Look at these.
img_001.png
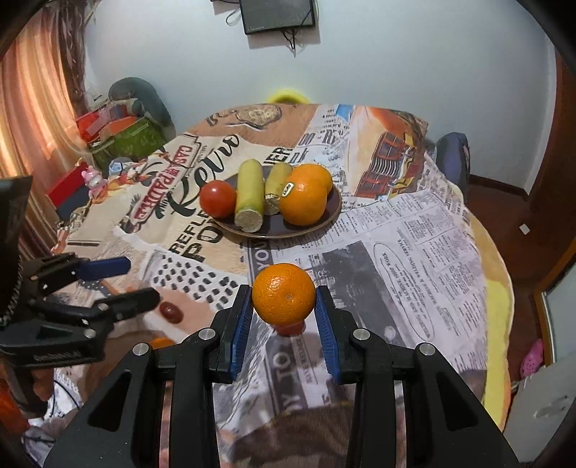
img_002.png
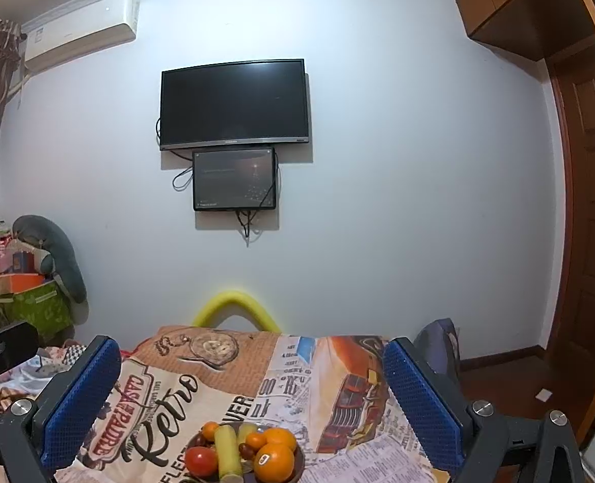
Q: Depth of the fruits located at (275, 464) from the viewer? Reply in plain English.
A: The picture puts the fruits located at (275, 464) at a depth of 36.3 cm.
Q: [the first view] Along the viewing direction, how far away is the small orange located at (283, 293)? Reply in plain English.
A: The z-distance from the camera to the small orange located at (283, 293) is 10.5 cm.
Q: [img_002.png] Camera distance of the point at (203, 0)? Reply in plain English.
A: The camera sees the point at (203, 0) at a depth of 135.5 cm.
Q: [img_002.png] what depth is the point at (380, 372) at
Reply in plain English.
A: The z-distance from the camera to the point at (380, 372) is 70.3 cm.
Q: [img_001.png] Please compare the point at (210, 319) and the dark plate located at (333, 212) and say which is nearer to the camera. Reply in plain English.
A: Of the point at (210, 319) and the dark plate located at (333, 212), nearest the camera position is the point at (210, 319).
